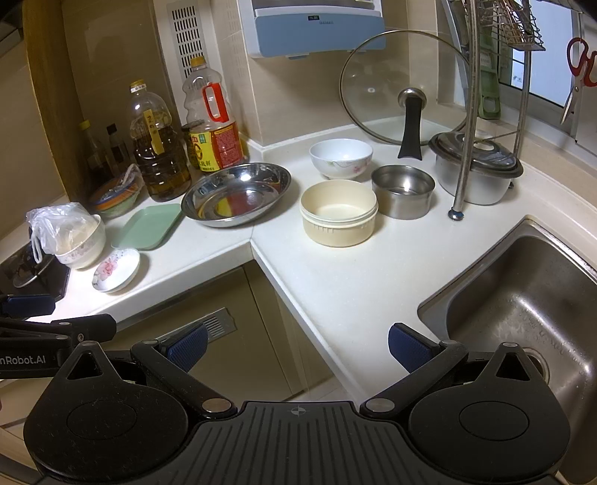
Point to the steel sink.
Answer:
(522, 299)

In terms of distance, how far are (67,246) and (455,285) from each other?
25.89 inches

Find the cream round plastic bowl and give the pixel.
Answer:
(338,213)

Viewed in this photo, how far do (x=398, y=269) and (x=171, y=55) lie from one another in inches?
28.97

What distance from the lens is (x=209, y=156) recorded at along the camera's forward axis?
1.948 feet

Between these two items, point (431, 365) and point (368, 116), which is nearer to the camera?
point (431, 365)

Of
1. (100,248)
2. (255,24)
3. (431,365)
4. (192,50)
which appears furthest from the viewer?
(192,50)

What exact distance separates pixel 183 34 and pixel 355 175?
58.8 cm

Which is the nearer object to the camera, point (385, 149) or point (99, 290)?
point (99, 290)

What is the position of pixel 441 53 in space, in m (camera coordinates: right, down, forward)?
(0.385, -0.536, 0.512)

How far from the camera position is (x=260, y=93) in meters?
0.509

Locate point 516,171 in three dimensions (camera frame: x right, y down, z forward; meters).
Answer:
(0.400, -0.153, 0.367)

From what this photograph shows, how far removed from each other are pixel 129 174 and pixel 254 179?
362 millimetres

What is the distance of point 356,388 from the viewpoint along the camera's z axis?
0.253 m

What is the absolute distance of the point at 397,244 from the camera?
15.47 inches

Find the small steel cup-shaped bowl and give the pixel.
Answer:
(403, 190)

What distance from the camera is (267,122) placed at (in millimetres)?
557

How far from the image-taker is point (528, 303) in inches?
17.51

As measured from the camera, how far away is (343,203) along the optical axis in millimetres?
469

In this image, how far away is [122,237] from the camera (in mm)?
508
